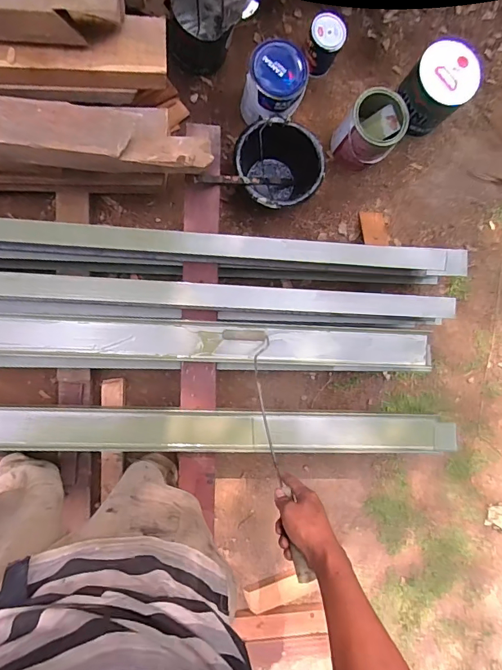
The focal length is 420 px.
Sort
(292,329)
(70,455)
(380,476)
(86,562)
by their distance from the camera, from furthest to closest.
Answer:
(380,476) → (70,455) → (292,329) → (86,562)

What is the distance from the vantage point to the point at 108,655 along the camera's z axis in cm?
29.0

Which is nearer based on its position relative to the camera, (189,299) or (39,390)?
(189,299)

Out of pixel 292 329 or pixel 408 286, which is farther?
pixel 408 286

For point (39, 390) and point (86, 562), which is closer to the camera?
point (86, 562)

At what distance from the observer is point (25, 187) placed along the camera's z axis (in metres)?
1.136

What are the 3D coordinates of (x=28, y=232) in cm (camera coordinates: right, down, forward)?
(-53.3, -24.5, 100.4)

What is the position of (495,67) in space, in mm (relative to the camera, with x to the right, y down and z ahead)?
(860, -941, 1470)

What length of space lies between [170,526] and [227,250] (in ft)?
2.155

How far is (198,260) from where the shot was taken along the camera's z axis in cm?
105.0

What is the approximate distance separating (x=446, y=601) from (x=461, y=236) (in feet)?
3.973

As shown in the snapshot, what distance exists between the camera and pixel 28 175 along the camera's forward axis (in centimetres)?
105.7

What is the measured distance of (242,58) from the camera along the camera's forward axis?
1.329 metres

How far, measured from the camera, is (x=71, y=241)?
1.023 meters

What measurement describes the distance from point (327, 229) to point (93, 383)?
857mm

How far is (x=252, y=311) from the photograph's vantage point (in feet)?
3.473

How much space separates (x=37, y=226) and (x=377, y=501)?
4.097ft

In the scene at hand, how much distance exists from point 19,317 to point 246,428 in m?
0.609

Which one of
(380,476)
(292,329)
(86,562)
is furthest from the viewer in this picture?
(380,476)

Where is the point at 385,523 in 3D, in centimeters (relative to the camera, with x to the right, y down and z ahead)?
(42.7, 59.8, 132.8)

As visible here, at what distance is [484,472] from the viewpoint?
1.378 metres

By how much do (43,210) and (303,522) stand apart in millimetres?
1149

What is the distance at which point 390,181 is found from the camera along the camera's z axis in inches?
54.04
